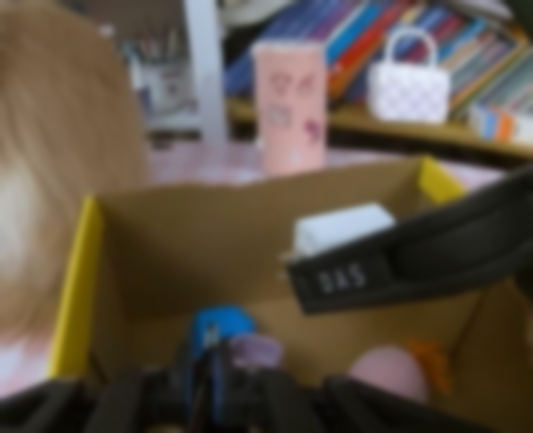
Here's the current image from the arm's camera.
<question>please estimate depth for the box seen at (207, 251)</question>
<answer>271 mm</answer>
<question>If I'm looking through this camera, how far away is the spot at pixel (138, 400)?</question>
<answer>76 mm</answer>
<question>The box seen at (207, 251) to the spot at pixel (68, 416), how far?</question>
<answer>202 mm</answer>
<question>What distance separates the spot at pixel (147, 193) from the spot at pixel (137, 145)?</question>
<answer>113 mm</answer>
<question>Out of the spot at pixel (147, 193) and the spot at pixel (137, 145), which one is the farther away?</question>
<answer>the spot at pixel (137, 145)</answer>
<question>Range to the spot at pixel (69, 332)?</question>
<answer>143 mm</answer>
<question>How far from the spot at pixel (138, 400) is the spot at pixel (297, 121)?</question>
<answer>403 mm</answer>
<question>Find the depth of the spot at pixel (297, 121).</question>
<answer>444 mm</answer>
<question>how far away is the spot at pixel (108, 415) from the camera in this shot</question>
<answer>68 mm</answer>
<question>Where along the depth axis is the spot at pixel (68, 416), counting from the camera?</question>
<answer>71 mm</answer>
